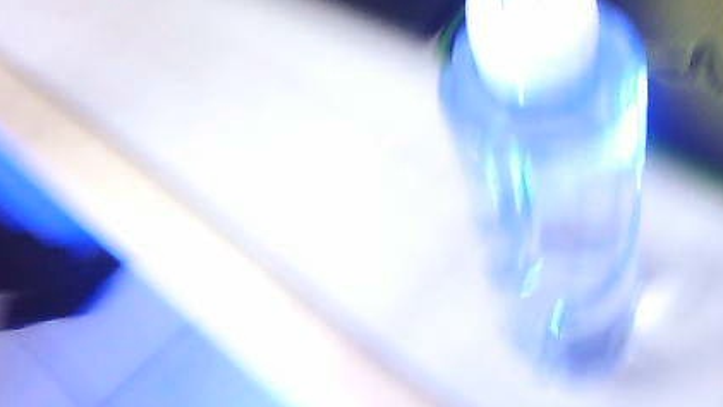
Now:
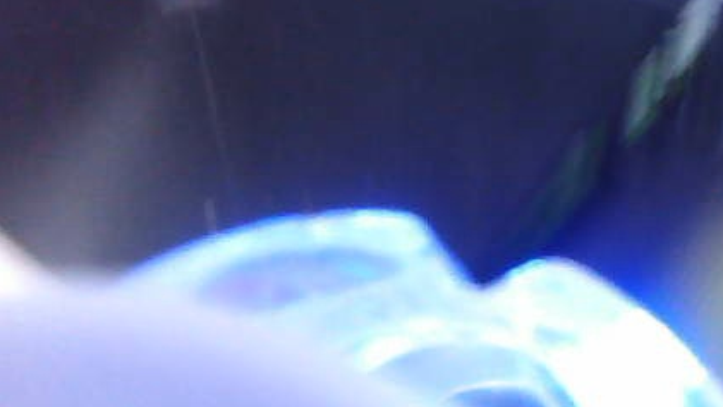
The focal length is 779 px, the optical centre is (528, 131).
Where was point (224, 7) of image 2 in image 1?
out of view
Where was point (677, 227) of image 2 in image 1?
out of view
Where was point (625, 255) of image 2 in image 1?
out of view
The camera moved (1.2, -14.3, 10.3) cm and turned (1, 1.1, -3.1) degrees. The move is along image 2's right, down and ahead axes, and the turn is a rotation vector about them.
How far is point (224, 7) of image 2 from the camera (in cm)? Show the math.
Match in image 1: out of view, so can't triangulate
Depth by eye ≈ 33.4 cm
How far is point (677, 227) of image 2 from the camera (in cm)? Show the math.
Match in image 1: out of view, so can't triangulate
Depth by eye ≈ 29.5 cm
